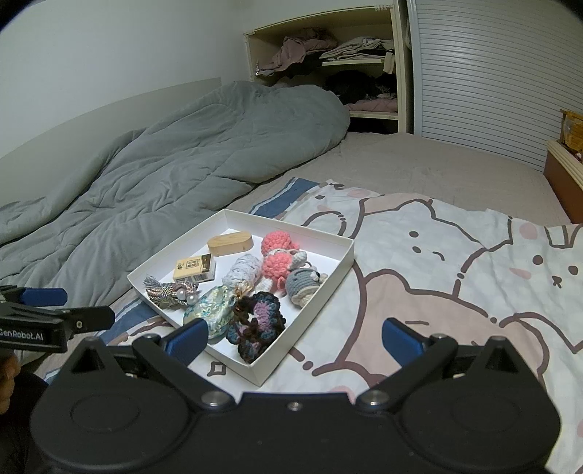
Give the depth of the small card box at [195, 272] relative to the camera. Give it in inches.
17.7in.
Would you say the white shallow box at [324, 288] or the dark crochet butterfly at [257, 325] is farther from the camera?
The white shallow box.
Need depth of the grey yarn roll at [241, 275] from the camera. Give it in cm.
41.0cm.
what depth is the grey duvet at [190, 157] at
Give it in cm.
70.3cm.
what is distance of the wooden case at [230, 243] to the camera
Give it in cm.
51.5cm.
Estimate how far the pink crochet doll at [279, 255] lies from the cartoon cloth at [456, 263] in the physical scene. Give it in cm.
30.2cm.
